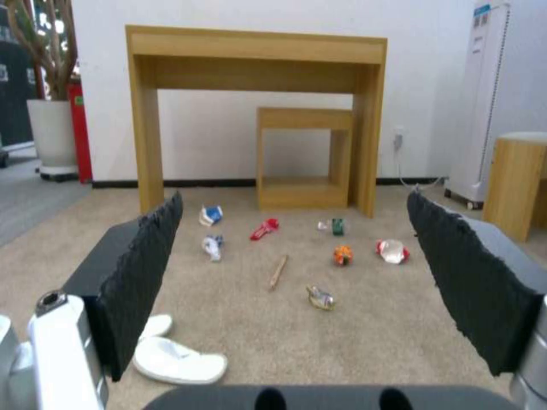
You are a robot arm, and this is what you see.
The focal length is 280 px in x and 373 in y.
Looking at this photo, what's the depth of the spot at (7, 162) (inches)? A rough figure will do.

99

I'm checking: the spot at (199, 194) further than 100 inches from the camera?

No

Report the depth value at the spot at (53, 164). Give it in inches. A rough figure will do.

83

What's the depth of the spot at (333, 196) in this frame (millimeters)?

1754

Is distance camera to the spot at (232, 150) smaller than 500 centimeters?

Yes

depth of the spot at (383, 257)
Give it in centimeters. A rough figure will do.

123

